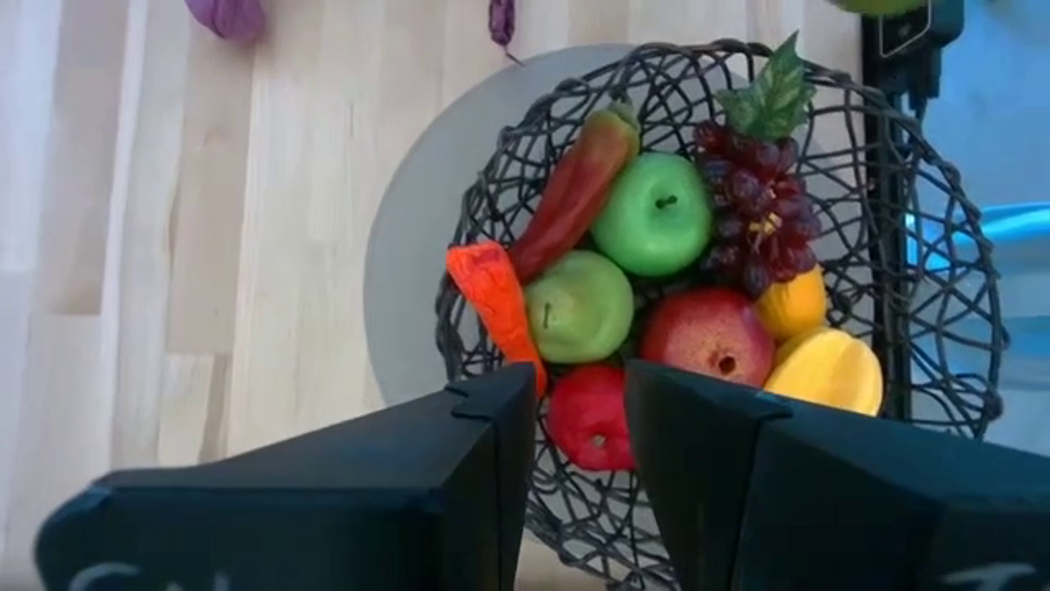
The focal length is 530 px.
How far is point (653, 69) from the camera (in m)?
0.30
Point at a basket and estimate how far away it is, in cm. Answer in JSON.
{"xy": [909, 302], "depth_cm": 34.4}
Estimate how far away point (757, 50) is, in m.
0.29
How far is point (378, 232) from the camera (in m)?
0.38
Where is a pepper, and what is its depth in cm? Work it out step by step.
Position in the image: (575, 197)
Edge pixels: (548, 177), (601, 210)
Apparent size = √((601 − 548)² + (210 − 177)²) = 62 px
True size ≈ 3.6 cm
Depth = focal length × true size / apparent size = 530 × 3.6 / 62 = 30.8 cm
